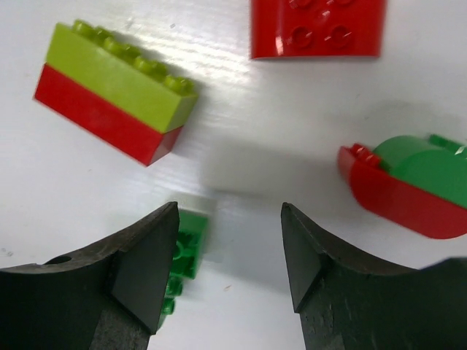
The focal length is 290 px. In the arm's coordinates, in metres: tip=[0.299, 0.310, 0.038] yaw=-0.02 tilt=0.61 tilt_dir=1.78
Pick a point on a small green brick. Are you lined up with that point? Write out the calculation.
Small green brick: pixel (188, 244)
Spot straight below the gripper: (236, 195)
Gap right in the picture ≈ -0.024 m
Gap up in the picture ≈ -0.023 m
Picture right, in the arm's axes = (cos(yaw), sin(yaw)) = (cos(-0.02), sin(-0.02)) = (1.000, -0.020)
Picture up, in the arm's axes = (-sin(yaw), cos(yaw)) = (0.020, 1.000)
Move = gap right × picture right + gap up × picture up = -0.024 × (1.000, -0.020) + (-0.023) × (0.020, 1.000) = (-0.024, -0.023) m
Goal = tip + move = (0.299, 0.310) + (-0.024, -0.023) = (0.275, 0.287) m
Length of the move = √((-0.024)² + (-0.023)²) = 0.033 m
Lined up (within 0.02 m)? 0.033 ≥ 0.02, so no
